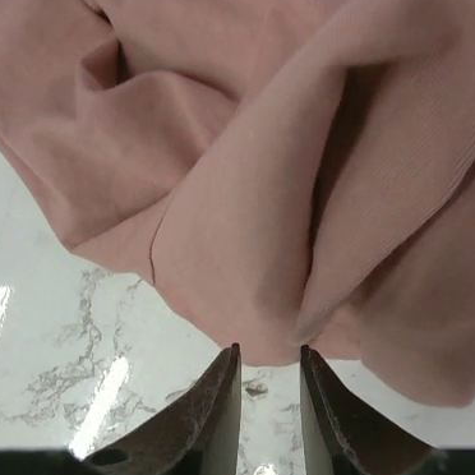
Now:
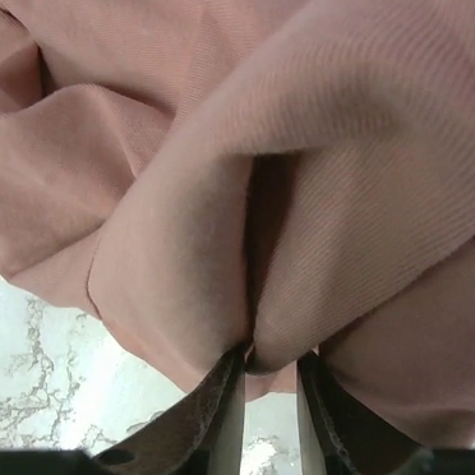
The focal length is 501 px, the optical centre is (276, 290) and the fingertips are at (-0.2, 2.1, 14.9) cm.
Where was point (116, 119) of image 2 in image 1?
[187, 100]
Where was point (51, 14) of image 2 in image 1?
[139, 11]
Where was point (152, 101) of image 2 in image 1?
[218, 86]
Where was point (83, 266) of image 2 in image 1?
[148, 230]
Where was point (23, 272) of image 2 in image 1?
[85, 243]
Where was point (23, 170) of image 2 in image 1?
[103, 143]
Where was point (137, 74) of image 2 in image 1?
[207, 63]
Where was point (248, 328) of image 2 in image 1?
[304, 280]
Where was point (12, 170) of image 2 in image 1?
[93, 143]
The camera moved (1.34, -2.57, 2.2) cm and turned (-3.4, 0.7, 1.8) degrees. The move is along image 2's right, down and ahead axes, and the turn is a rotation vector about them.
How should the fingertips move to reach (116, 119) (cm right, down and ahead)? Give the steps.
In image 1: (187, 100)
Lens distortion: small
Without the rotation = (187, 100) rotated by (3.4, -0.7, -1.8) degrees = (172, 68)
Parallax in x = 172 - 116 = 56 px
Pixels from centre = 172 - 276 = -104 px
Depth = (focal length * move right - pixels from centre * move ahead) / parallax = (501 * 1.34 - (-104) * 2.2) / 56 = (671.34 - (-228.8)) / 56 = 900.14 / 56 = 16.1 cm
Right of the camera = (x - centre x) * depth / focal length = (116 - 276) * 16.1 / 501 = -5.1 cm
Down from the camera = (y - centre y) * depth / focal length = (119 - 290) * 16.1 / 501 = -5.5 cm
Offset = (right, down, depth) - fingertips = (-5.1, -5.5, 16.1) - (-0.2, 2.1, 14.9) = (-4.9, -7.6, 1.2) cm
Between the fingers? no
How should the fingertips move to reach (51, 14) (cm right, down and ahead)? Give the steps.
In image 1: (139, 11)
Lens distortion: small
Without the rotation = (139, 11) rotated by (3.4, -0.7, -1.8) degrees = (118, -26)
Parallax in x = 118 - 51 = 67 px
Pixels from centre = 118 - 276 = -158 px
Depth = (focal length * move right - pixels from centre * move ahead) / parallax = (501 * 1.34 - (-158) * 2.2) / 67 = (671.34 - (-347.6)) / 67 = 1018.94 / 67 = 15.2 cm
Right of the camera = (x - centre x) * depth / focal length = (51 - 276) * 15.2 / 501 = -6.8 cm
Down from the camera = (y - centre y) * depth / focal length = (14 - 290) * 15.2 / 501 = -8.4 cm
Offset = (right, down, depth) - fingertips = (-6.8, -8.4, 15.2) - (-0.2, 2.1, 14.9) = (-6.6, -10.5, 0.3) cm
Between the fingers? no
